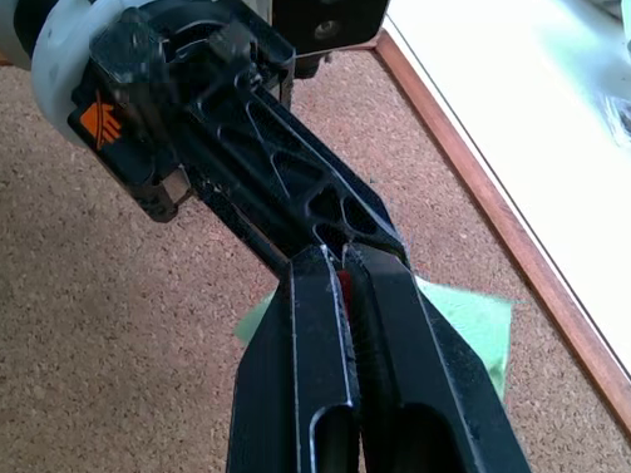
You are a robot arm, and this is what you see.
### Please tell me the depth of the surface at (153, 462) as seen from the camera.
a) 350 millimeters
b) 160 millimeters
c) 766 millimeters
b)

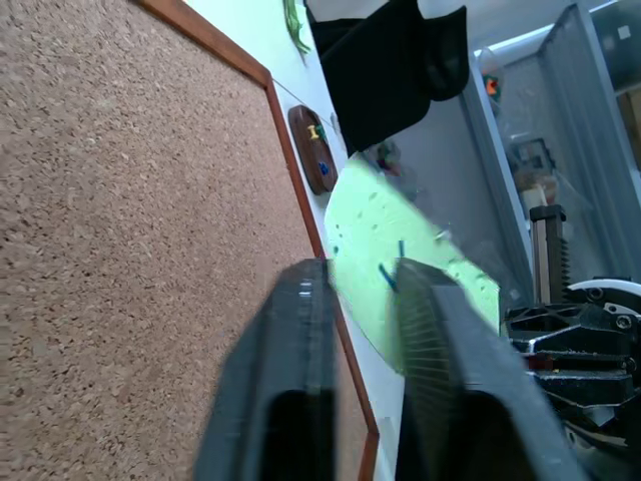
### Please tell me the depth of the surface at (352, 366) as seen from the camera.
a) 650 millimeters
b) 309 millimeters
b)

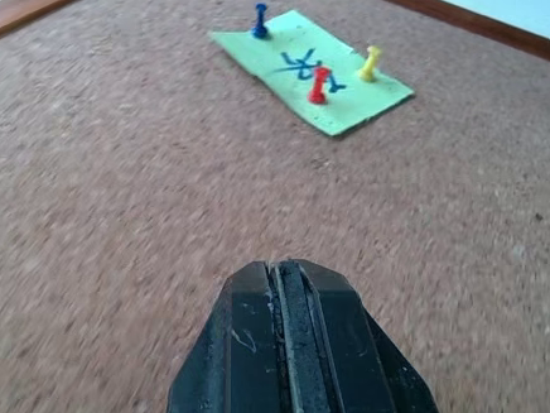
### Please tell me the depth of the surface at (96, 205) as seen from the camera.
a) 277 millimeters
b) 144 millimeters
b)

